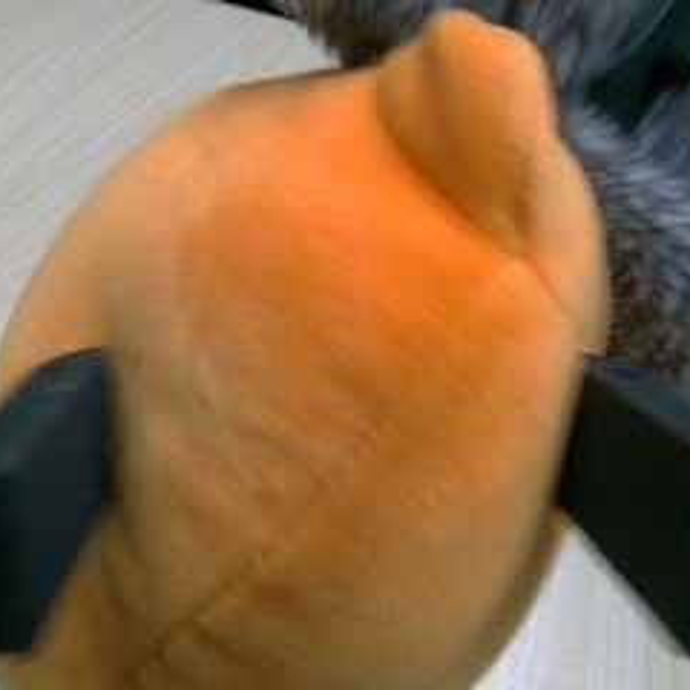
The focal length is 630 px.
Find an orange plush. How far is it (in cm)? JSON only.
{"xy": [326, 265], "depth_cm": 7.7}
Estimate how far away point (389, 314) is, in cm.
7.6
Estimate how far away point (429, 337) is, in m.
0.07
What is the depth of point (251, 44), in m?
0.41
